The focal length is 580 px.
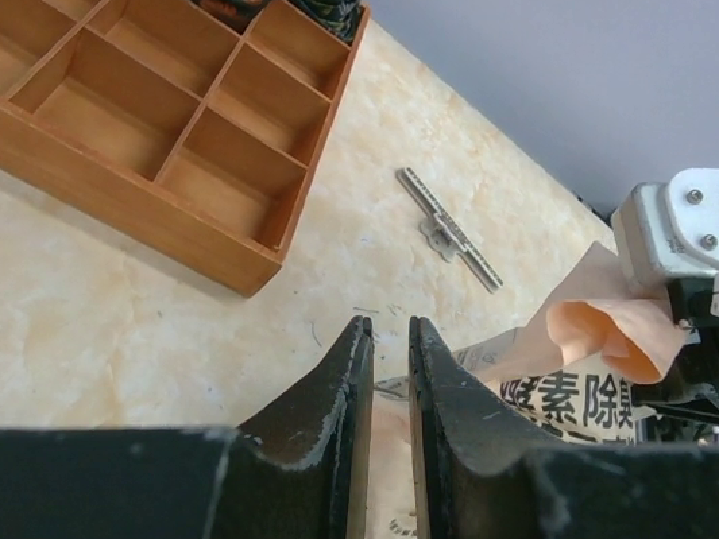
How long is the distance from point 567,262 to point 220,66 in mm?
436

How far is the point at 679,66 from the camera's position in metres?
0.69

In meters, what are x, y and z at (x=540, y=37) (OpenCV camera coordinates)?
(0.227, -0.292, 0.711)

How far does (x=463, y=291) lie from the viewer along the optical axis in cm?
53.1

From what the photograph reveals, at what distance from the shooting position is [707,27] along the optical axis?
0.65m

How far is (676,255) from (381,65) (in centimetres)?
49.2

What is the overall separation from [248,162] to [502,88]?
0.47m

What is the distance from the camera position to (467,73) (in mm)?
765

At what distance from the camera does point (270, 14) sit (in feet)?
1.66

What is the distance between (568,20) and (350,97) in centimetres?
31.7

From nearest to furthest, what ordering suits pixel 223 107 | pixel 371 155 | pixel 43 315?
pixel 43 315 → pixel 223 107 → pixel 371 155

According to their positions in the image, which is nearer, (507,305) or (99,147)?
(99,147)

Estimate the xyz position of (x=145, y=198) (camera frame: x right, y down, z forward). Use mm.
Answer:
(-123, -41, 339)

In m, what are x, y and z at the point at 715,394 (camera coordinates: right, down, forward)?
(0.153, 0.054, 0.242)

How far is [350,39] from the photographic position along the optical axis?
0.53 m

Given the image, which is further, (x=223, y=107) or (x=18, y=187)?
(x=223, y=107)

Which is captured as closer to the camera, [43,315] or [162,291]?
[43,315]

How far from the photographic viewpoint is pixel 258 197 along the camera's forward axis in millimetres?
439

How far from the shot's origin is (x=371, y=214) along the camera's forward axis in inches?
20.08

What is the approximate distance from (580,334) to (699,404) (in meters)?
0.14

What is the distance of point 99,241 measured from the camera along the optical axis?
1.167ft

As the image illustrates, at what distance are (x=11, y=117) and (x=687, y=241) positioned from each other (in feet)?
1.07

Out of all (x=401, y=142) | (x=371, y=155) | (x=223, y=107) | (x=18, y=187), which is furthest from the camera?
(x=401, y=142)
